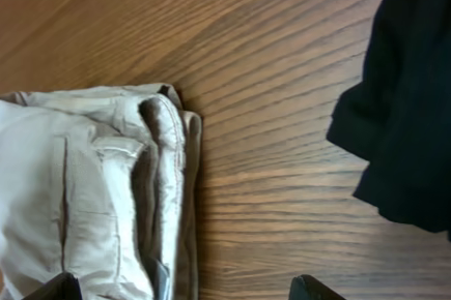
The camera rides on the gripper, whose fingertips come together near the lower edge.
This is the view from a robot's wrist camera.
Would moving the gripper 5 centimeters in its pointing direction leave it still before the black garment located at (427, 115)?
A: No B: Yes
B

Do we move right or left to line up with the black garment located at (427, 115)?
A: left B: right
B

Determine the vertical component, in the gripper camera image, of the black garment located at (427, 115)'s offset from the gripper's pointing line.
A: 2.8 centimeters up B: 2.8 centimeters down
A

